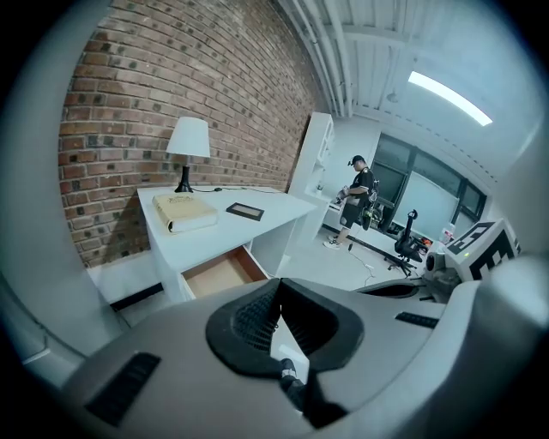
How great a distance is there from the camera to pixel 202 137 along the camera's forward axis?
1.612 ft

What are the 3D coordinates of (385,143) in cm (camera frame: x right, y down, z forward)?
(253.1, -174.8, 226.8)

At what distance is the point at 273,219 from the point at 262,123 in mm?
936

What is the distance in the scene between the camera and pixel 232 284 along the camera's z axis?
50.5 cm

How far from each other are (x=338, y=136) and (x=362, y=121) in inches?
27.14

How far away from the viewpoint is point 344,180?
2.632m

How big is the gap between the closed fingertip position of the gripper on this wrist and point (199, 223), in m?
0.342

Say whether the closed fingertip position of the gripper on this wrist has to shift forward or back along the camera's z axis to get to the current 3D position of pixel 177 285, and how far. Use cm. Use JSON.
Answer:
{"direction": "forward", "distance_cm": 19.9}

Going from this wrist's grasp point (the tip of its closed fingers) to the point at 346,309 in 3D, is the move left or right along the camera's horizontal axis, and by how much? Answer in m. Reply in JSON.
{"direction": "right", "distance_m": 0.027}

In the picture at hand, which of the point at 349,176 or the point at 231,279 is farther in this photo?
the point at 349,176

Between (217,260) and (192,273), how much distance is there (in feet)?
0.392

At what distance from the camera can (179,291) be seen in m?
0.316

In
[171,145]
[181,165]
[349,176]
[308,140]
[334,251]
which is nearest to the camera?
[171,145]

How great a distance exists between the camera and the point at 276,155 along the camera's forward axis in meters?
1.397

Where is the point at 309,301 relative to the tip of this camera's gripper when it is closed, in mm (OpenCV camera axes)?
(11, -3, -41)

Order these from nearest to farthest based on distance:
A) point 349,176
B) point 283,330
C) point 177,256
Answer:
point 177,256 → point 283,330 → point 349,176

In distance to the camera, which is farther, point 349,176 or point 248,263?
point 349,176

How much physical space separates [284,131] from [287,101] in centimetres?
33.3

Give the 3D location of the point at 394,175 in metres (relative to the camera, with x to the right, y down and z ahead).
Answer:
(2.743, -1.006, 2.364)

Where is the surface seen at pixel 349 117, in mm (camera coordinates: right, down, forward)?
(1577, -2200, 2209)

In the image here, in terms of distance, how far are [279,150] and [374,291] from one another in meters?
1.547

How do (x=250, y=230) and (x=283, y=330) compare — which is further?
(x=283, y=330)

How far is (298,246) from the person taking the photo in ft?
6.277

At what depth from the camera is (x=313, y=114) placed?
5.030ft

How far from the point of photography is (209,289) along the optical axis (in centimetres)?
42.8

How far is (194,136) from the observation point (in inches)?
17.85

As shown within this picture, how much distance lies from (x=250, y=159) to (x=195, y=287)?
41.09 inches
